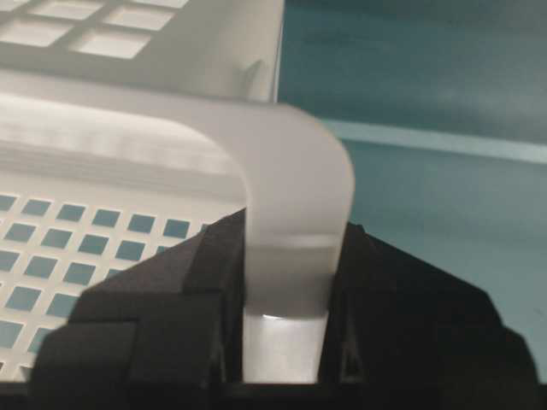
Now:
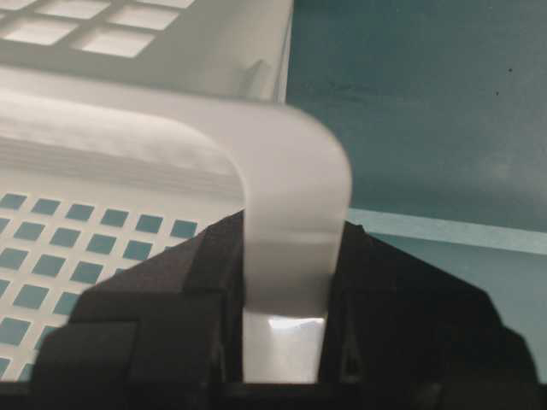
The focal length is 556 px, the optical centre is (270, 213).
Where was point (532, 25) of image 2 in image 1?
out of view
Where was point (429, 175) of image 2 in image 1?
[398, 95]
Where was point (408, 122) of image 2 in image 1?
[384, 56]
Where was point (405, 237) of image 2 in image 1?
[383, 142]
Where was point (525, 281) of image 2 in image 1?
[467, 176]
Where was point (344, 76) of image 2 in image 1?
[341, 24]
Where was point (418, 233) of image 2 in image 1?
[392, 139]
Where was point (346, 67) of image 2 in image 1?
[343, 18]
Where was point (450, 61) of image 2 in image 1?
[410, 13]
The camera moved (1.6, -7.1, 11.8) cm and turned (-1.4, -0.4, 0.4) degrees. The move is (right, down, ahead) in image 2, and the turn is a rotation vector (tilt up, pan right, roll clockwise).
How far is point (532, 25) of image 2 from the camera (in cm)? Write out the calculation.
In image 1: out of view, so can't triangulate
Depth by eye ≈ 20.7 cm
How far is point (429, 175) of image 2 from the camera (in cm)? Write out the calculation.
In image 1: (398, 95)
Lens distortion: small
With the camera's turn undone = (398, 95) rotated by (1.4, 0.4, -0.4) degrees = (402, 80)
Parallax in y = 80 - 175 = -95 px
Pixels from centre = 80 - 213 = -133 px
Depth = (focal length × move down - pixels from centre × move ahead) / parallax = (556 × (-7.1) - (-133) × 11.8) / (-95) = (-3947.6 - (-1569.4)) / (-95) = -2378.2 / (-95) = 25.0 cm
